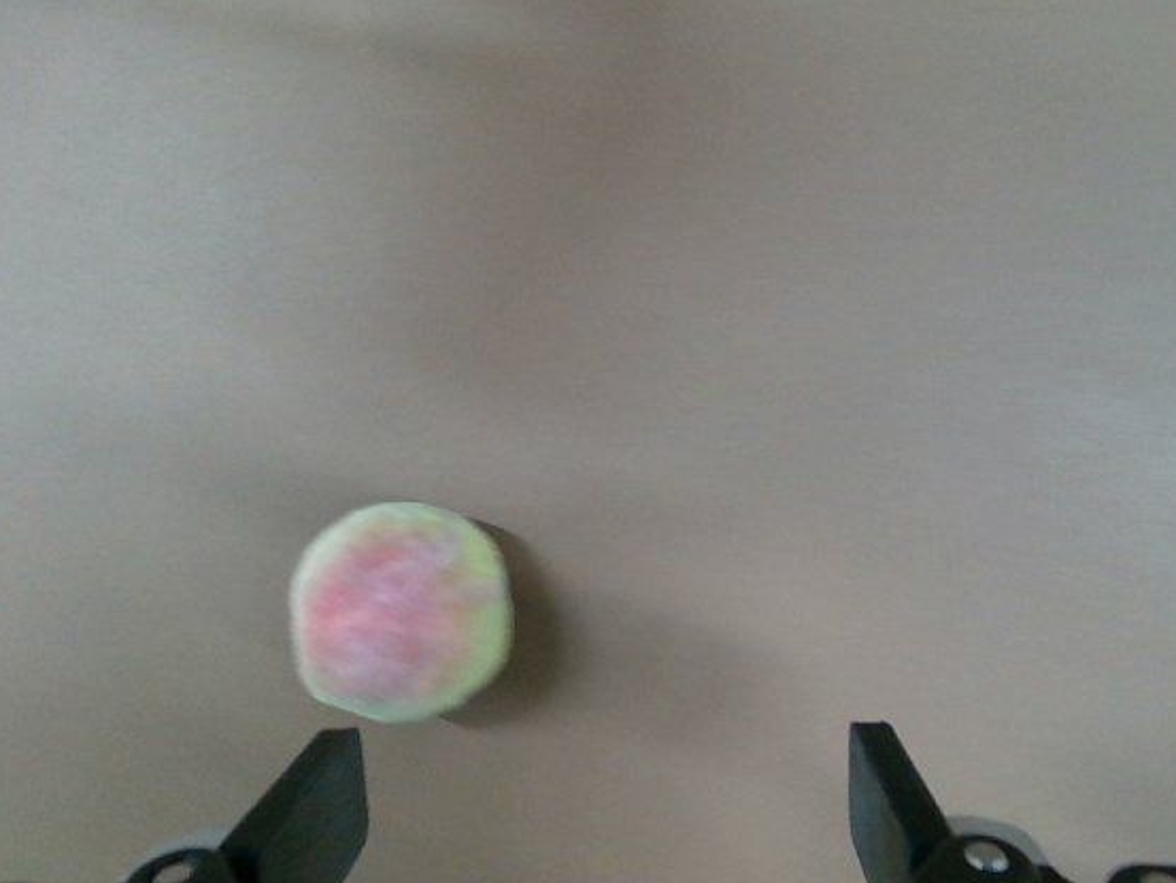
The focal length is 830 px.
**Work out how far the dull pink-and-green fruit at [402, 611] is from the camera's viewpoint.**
267 millimeters

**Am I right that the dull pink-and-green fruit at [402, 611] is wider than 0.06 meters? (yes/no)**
Yes

